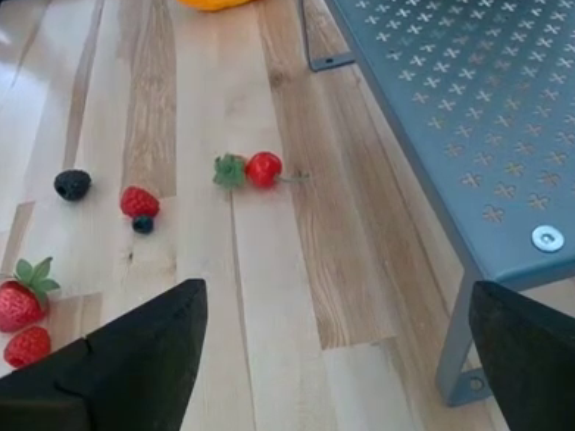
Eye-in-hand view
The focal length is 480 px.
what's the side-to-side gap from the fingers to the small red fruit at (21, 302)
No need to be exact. left: 18cm
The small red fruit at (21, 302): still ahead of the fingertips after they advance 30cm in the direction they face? no
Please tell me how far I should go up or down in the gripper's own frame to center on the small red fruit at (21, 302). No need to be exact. down: 10cm
